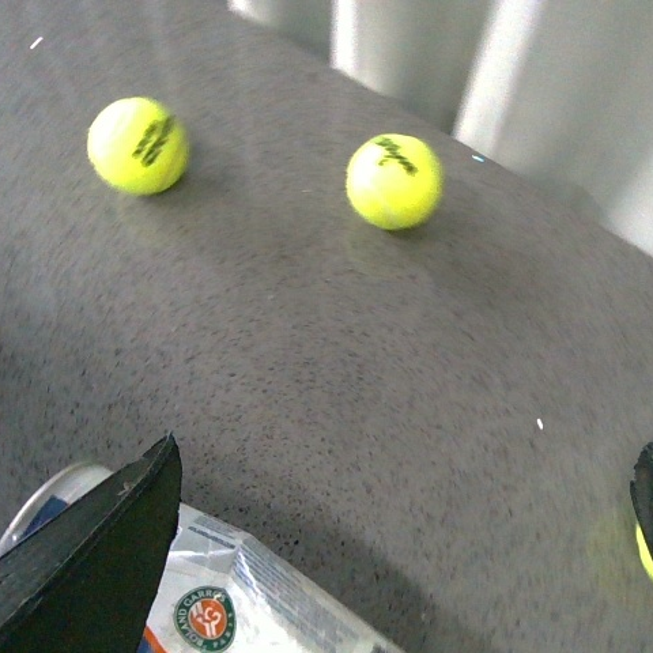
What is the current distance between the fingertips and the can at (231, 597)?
6.9 inches
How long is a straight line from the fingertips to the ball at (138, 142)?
14.2 inches
